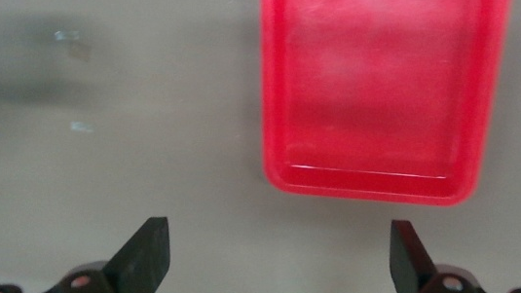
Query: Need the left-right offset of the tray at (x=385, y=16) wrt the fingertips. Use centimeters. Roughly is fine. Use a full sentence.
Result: The off-center distance of the tray at (x=385, y=16) from the gripper centerline is 10 cm to the right.
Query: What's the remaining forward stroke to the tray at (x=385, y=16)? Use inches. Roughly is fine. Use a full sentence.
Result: To be level with the tray at (x=385, y=16), the gripper must still advance 11 in.
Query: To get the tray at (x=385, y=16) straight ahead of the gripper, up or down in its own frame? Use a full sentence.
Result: For pointing at the tray at (x=385, y=16), the required vertical shift in the gripper's frame is up.
